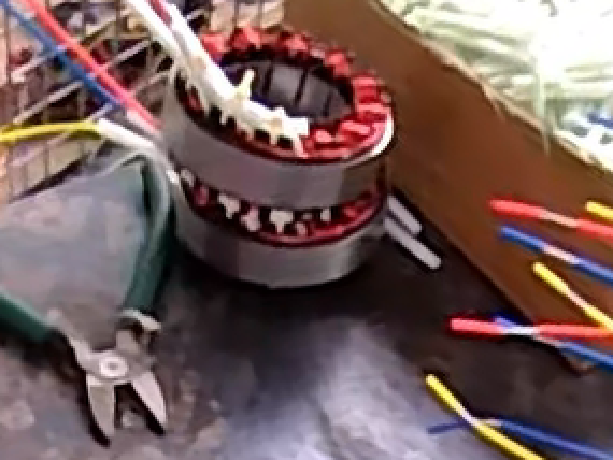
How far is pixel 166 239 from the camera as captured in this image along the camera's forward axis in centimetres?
57.9

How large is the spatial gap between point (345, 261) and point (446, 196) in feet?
0.209

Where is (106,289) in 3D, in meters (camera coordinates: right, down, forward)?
(-0.082, 0.024, 0.566)

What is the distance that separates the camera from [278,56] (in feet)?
1.851

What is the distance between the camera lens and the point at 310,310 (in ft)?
1.861

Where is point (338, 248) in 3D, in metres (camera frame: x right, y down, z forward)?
(0.013, 0.007, 0.554)

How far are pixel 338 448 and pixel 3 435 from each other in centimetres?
12.1

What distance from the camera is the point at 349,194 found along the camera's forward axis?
0.531 meters

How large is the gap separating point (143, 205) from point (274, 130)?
0.376 ft

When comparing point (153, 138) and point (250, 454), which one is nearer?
point (250, 454)

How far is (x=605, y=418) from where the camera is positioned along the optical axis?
0.536 metres

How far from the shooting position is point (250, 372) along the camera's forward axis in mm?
535

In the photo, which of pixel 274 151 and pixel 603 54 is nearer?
pixel 274 151

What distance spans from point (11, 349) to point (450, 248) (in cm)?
19.0

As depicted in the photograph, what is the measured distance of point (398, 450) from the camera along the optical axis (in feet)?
1.663

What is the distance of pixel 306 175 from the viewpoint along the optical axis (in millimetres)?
520

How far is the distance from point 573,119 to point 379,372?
129 millimetres

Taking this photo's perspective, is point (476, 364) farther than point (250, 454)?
Yes

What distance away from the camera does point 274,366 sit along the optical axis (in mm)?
541

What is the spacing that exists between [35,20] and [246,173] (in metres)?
0.741

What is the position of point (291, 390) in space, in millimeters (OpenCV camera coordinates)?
(-6, 61, 530)
